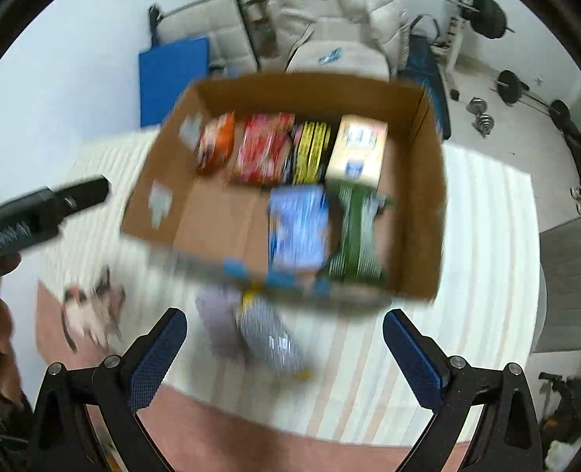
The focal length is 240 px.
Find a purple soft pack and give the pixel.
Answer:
[219, 320]

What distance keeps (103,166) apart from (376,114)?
0.59 metres

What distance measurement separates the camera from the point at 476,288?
23.6cm

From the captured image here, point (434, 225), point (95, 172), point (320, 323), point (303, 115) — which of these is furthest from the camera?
point (95, 172)

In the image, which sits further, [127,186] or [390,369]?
[127,186]

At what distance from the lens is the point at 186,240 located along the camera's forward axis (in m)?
0.32

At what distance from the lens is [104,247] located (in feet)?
1.18

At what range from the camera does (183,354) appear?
280 millimetres

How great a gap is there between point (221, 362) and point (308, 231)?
0.661ft

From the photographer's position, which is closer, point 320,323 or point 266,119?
point 320,323

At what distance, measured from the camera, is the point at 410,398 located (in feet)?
0.71

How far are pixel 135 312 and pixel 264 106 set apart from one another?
38.6cm

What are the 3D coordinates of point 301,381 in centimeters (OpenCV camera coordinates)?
(1.5, 17.4, 24.8)

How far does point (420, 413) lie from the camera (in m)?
0.20

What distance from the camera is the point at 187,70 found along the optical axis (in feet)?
2.12

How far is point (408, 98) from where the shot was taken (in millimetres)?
243

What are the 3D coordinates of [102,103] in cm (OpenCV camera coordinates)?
(-64.1, -46.4, 52.7)

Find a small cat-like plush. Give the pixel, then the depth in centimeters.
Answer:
(92,311), 32.5 centimeters

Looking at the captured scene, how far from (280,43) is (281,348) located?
124.3 centimetres

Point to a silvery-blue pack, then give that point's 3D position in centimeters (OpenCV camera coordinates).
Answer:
[270, 335], at (-2.2, 10.8, 24.5)

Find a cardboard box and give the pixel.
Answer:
(425, 196)
